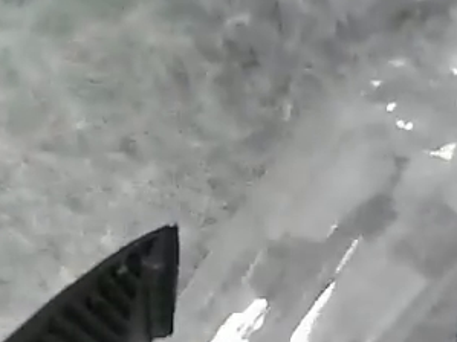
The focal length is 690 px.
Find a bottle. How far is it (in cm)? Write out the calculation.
Location: (379, 202)
Opposite edges: (243, 207), (411, 326)
Size in the image = √((411 - 243)² + (326 - 207)²) = 206 px
Real size ≈ 5.2 cm
Distance = focal length × real size / size in the image = 690 × 5.2 / 206 = 17.4 cm
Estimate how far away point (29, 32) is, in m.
0.156
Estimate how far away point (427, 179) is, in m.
0.159
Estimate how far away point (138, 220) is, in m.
0.168
